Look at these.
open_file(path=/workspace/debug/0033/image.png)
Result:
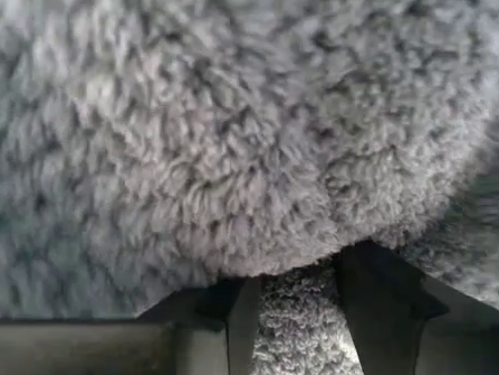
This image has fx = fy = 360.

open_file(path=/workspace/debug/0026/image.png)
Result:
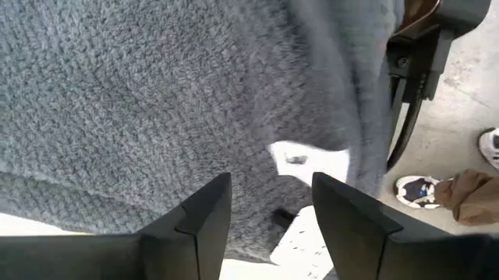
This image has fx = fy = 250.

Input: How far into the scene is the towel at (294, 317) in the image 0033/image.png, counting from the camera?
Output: 96 mm
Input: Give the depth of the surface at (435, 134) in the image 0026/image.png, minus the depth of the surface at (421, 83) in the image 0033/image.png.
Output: 866 mm
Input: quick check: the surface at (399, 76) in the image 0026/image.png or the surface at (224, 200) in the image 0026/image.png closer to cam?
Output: the surface at (224, 200) in the image 0026/image.png
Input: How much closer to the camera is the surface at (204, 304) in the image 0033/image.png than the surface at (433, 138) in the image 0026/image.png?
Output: 876 mm
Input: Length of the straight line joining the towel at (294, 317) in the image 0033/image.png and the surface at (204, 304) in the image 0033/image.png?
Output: 41 mm
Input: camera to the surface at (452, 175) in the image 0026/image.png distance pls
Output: 936 mm
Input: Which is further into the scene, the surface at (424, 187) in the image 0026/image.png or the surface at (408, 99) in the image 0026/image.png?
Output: the surface at (424, 187) in the image 0026/image.png
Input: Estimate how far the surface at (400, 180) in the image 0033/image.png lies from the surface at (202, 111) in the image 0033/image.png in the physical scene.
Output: 47 mm
